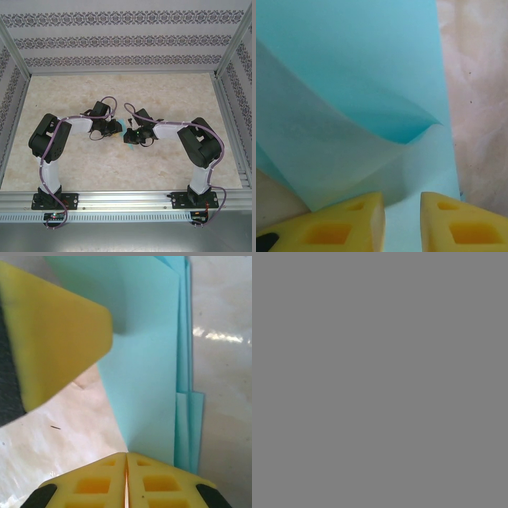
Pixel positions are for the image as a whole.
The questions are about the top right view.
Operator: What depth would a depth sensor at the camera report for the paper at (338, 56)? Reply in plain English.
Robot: Around 7.1 centimetres.
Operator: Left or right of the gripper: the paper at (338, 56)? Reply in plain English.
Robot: I'd say left.
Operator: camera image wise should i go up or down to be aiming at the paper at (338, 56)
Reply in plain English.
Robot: Go up to aim at the paper at (338, 56).
